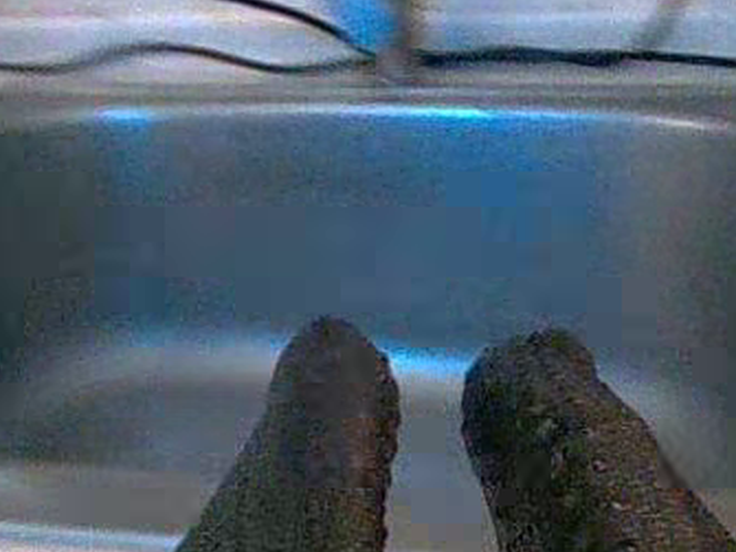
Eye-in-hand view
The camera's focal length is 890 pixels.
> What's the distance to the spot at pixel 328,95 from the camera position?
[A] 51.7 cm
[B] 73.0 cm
[A]
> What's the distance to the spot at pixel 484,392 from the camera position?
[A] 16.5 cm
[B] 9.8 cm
[B]
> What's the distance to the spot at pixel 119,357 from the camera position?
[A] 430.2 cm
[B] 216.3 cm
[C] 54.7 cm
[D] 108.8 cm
[C]
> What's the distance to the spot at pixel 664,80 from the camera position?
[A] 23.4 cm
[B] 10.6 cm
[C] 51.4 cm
[C]
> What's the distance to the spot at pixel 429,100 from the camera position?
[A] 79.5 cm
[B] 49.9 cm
[B]
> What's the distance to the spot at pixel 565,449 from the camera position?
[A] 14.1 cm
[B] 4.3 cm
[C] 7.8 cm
[C]
